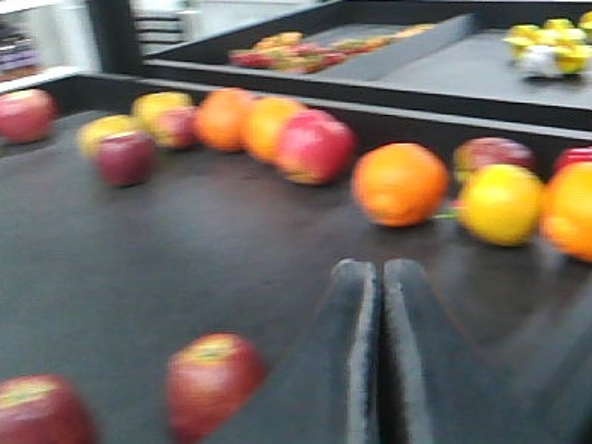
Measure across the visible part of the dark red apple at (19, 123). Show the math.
Actual size ≈ 8.3 cm
Endpoints: (19, 91), (19, 142)
Size in pixels = 142 − 91 = 51 px
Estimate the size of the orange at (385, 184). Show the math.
Actual size ≈ 10.6 cm
Endpoints: (352, 184), (447, 184)
Size in pixels = 447 − 352 = 95 px
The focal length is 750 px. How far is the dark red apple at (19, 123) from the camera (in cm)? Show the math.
Depth = focal length × actual size ÷ size in pixels = 750 × 8.3 ÷ 51 = 122.1 cm
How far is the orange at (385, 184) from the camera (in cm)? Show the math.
Depth = focal length × actual size ÷ size in pixels = 750 × 10.6 ÷ 95 = 83.7 cm
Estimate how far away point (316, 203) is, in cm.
91.2
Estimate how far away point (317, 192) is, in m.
0.950
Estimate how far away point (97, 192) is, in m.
1.007
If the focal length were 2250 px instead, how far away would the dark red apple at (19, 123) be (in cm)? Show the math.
Depth = focal length × actual size ÷ size in pixels = 2250 × 8.3 ÷ 51 = 366.2 cm
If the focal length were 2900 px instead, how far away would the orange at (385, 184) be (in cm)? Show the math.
Depth = focal length × actual size ÷ size in pixels = 2900 × 10.6 ÷ 95 = 323.6 cm
